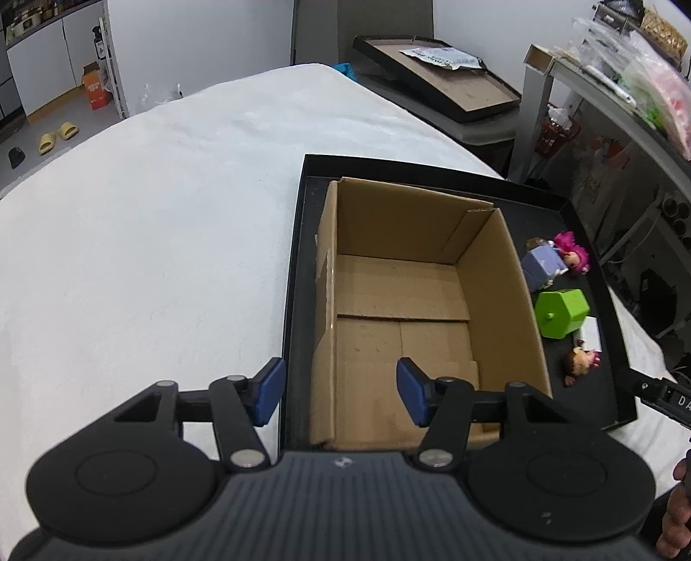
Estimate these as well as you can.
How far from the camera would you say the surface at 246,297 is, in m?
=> 0.284 metres
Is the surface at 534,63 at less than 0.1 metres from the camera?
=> No
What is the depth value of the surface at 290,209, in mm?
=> 348 millimetres
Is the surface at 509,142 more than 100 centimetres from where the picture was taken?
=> No
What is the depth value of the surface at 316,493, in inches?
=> 1.9 inches
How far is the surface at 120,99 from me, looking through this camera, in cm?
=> 102.0 centimetres
